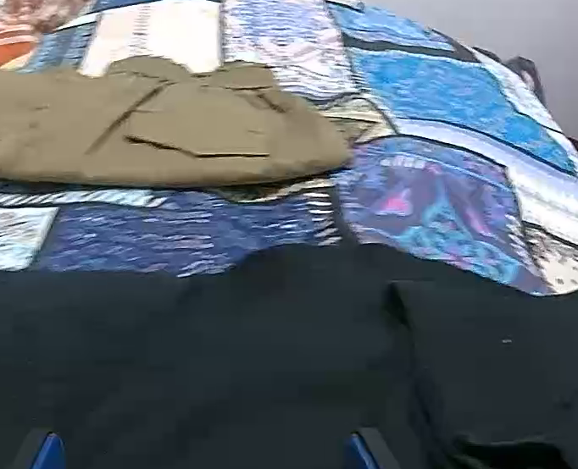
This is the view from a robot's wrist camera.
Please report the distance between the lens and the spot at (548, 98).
196.9 cm
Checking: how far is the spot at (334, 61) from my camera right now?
67.0 cm
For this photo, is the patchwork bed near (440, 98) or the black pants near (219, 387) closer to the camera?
The black pants
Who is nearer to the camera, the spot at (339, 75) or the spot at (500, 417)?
The spot at (500, 417)
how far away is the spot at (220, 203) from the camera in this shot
40.7 cm
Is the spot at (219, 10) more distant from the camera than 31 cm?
Yes
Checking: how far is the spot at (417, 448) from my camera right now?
20.3 cm
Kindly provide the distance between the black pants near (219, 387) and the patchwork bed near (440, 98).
51.1 cm
